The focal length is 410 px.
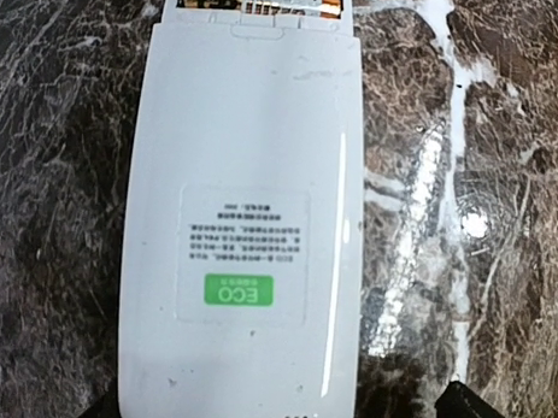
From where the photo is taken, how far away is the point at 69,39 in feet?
0.360

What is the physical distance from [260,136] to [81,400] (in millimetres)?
86

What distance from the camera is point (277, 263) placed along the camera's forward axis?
0.291 feet

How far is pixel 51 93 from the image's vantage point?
0.107 m

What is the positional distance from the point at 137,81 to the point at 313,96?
5.2 centimetres

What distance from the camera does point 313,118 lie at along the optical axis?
0.309 ft

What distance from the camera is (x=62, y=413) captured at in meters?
0.095

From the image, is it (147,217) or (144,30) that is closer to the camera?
(147,217)

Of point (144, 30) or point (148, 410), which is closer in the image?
point (148, 410)

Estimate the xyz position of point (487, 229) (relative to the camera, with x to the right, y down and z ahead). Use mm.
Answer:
(62, 7, 113)

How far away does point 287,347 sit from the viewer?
0.087 meters

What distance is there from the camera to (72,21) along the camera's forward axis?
110 millimetres

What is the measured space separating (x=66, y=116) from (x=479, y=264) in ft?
0.419

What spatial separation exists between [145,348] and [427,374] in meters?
0.076

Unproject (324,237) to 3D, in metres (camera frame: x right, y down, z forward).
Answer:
(0.010, 0.006, 0.091)

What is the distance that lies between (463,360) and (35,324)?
122 millimetres

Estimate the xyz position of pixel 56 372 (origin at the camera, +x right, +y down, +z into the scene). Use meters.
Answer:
(-0.061, 0.046, 0.097)

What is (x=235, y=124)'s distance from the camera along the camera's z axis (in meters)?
0.093

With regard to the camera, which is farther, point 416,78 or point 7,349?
point 416,78

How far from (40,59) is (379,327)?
0.128 metres

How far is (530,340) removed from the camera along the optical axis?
110 millimetres
